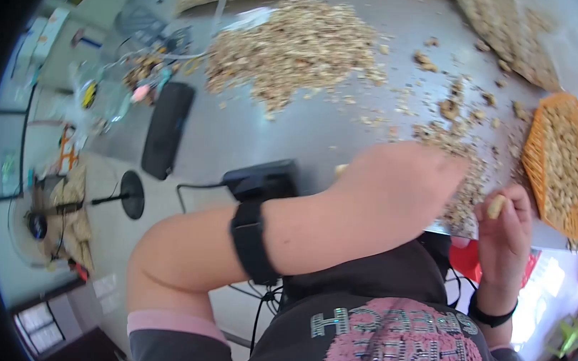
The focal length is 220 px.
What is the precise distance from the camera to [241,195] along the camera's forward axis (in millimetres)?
187

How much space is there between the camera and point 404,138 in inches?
9.36

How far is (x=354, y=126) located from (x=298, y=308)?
0.753ft

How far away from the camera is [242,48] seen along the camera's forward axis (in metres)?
0.265

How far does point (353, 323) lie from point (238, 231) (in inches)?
5.32

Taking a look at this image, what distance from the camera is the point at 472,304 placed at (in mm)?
184

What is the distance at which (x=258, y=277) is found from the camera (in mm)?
153

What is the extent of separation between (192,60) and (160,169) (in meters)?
0.196

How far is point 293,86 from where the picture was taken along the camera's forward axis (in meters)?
0.269

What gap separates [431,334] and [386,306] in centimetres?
6.0

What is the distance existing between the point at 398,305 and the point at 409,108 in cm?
23.6

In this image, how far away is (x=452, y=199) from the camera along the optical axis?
219 millimetres

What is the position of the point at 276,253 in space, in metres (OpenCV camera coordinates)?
(-0.009, 0.051, 0.148)

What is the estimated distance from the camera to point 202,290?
0.157 meters

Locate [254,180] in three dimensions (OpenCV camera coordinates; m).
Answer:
(-0.030, 0.000, 0.186)

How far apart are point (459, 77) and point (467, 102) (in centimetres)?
3.8

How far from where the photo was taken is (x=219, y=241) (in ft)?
0.502

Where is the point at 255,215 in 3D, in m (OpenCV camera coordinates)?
(-0.025, 0.025, 0.157)
